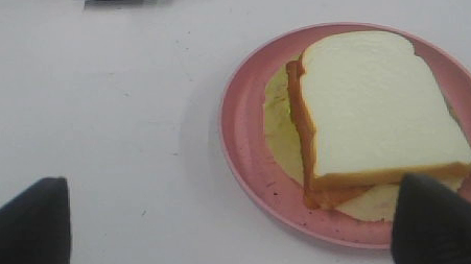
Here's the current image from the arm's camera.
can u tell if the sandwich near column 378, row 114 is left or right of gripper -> right
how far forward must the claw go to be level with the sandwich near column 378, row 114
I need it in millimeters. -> 236
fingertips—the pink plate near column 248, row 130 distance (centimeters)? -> 30.8
